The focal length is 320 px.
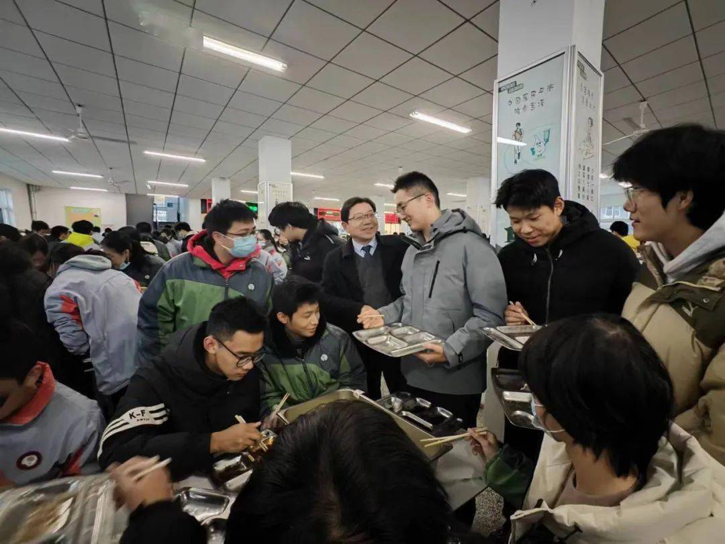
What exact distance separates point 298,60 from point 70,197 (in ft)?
49.4

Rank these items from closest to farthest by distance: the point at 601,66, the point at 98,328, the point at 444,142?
the point at 98,328, the point at 601,66, the point at 444,142

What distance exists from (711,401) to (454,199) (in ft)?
46.5

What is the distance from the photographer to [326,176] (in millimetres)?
9125

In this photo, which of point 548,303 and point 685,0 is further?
point 685,0

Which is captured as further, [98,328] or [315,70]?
[315,70]

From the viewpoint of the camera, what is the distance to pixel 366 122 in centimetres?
488

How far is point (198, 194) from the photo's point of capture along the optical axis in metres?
12.5

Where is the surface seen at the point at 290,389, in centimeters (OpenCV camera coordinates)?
(-32, 53, 144)

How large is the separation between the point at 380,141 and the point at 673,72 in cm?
381

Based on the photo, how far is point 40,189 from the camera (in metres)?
12.6

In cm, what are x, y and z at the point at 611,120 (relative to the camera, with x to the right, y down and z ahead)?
(369, -224, 474)

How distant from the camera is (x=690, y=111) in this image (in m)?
4.46

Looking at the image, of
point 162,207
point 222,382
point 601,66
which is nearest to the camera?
point 222,382

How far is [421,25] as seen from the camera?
2674 mm

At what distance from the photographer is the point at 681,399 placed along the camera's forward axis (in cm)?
75

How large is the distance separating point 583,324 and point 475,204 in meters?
9.59

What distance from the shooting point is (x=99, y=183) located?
36.3 feet

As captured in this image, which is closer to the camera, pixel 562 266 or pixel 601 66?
pixel 562 266

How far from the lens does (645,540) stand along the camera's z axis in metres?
0.49

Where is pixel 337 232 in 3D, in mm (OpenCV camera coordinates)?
(-231, -361, 2947)

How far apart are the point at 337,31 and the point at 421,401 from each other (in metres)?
3.02

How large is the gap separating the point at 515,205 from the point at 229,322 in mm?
1234
